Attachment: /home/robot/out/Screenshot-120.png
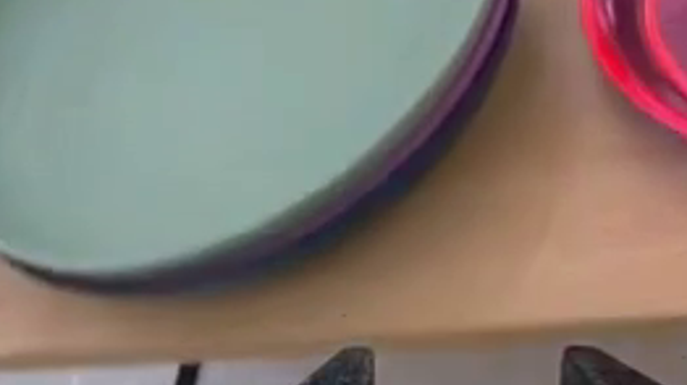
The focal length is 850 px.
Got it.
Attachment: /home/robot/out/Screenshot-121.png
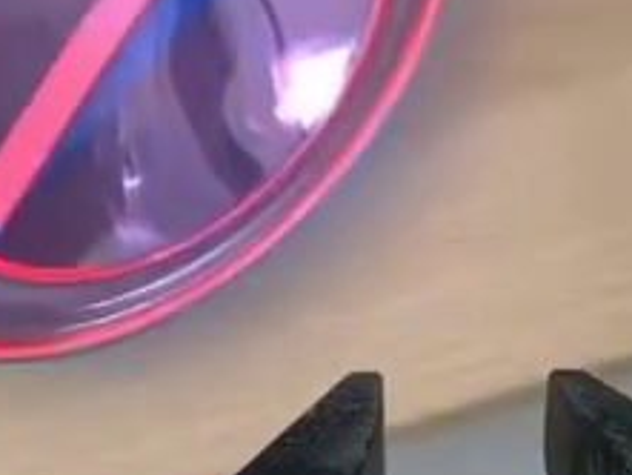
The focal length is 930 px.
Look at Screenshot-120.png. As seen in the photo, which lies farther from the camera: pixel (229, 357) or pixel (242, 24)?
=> pixel (242, 24)
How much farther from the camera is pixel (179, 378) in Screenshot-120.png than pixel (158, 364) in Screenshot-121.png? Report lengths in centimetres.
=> 26.9 cm
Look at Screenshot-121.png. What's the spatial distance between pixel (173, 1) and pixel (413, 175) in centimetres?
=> 6.7 cm
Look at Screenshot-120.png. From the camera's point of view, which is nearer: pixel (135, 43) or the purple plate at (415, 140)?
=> the purple plate at (415, 140)
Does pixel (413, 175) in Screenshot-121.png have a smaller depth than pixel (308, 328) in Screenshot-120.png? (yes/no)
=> yes
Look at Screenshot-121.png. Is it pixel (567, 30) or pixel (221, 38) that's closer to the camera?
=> pixel (567, 30)
